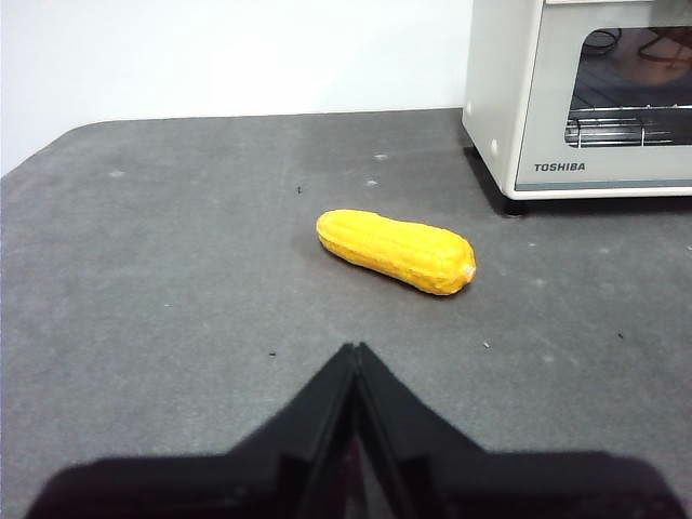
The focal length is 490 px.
Moving forward 500 mm along where it's aimed, does the hand stay short of the yellow vegetable?

No

What's the lateral misalignment of the yellow vegetable relative to the jaws? (Unit: mm)

Right by 28 mm

